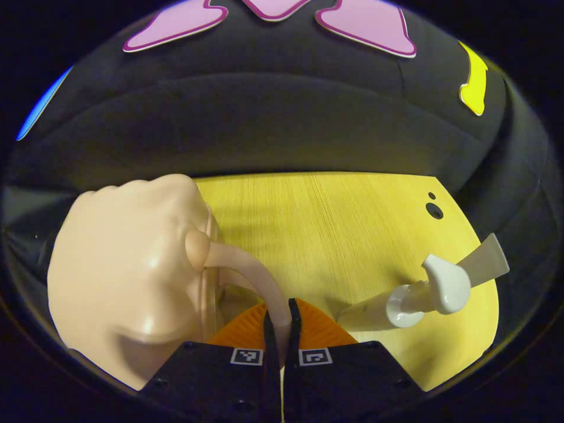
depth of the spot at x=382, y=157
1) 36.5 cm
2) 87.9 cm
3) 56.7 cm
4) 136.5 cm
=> 1
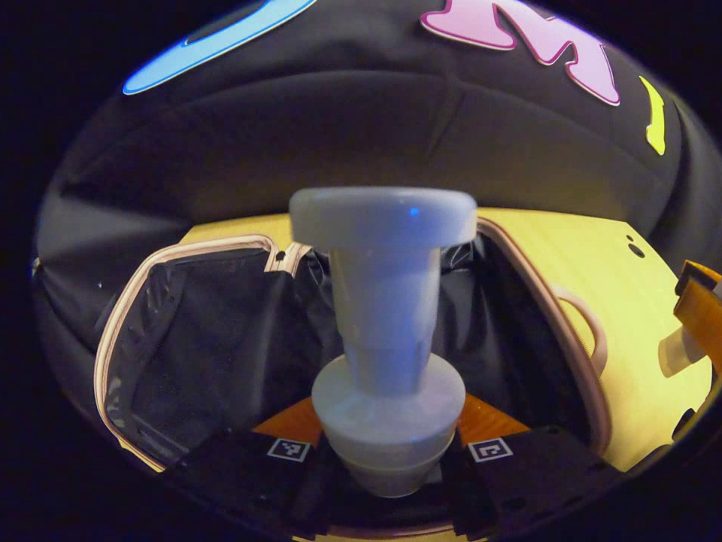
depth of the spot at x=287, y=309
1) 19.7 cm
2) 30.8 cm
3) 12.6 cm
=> 1
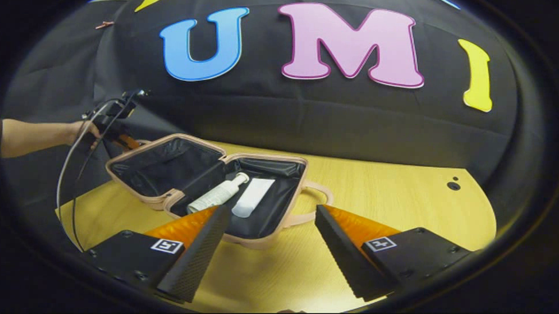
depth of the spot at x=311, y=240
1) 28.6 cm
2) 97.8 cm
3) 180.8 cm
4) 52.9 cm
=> 1
